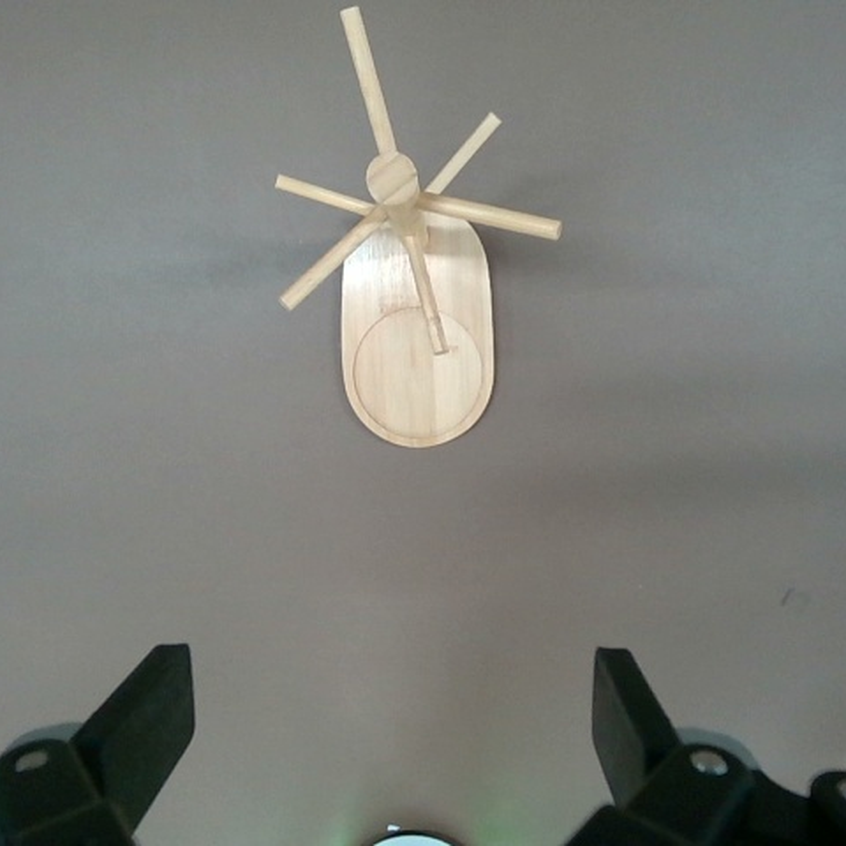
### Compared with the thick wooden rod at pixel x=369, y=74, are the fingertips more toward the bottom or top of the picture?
bottom

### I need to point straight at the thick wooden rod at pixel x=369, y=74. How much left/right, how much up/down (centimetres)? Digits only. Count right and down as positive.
[-2.5, -23.3]

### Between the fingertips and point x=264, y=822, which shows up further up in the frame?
the fingertips

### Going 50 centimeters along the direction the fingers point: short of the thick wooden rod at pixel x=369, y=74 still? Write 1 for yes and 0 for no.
0

